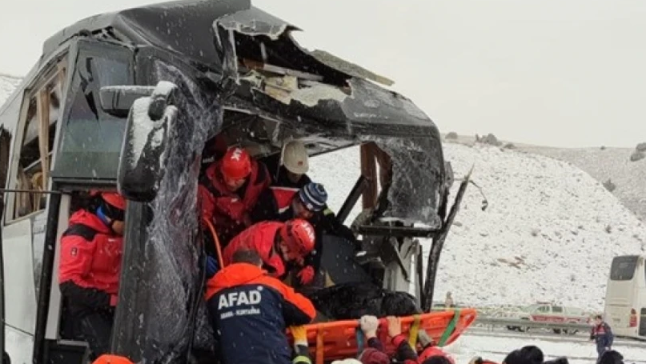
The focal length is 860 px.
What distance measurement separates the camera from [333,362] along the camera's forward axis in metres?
4.94

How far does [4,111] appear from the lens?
6.53 meters

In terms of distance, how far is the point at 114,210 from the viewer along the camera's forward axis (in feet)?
14.9

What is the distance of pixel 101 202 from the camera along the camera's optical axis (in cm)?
461

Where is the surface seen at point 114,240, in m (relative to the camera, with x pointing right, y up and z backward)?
(-1.09, -0.31, -4.54)

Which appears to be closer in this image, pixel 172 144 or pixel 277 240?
pixel 172 144

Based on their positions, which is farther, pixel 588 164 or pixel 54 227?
pixel 588 164

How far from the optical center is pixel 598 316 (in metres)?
19.7

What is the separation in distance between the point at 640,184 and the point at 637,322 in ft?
120

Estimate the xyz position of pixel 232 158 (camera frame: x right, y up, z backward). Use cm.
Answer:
(-61, 16, -581)

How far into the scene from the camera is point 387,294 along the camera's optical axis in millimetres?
6201

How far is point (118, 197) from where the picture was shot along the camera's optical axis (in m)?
4.51

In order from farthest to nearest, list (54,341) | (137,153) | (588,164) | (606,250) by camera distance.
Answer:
(588,164)
(606,250)
(54,341)
(137,153)

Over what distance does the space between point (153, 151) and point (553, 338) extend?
818 inches

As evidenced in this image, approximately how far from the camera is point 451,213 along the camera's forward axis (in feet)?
20.9

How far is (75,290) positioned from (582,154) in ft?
227

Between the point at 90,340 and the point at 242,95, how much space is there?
5.07ft

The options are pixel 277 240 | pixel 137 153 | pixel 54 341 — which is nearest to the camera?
pixel 137 153

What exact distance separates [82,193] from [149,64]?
2.64 feet

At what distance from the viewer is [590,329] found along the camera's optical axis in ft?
83.6

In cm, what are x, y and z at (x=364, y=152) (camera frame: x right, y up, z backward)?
(33, 24, -691)

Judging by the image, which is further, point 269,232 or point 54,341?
point 269,232

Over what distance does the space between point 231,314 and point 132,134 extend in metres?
1.45
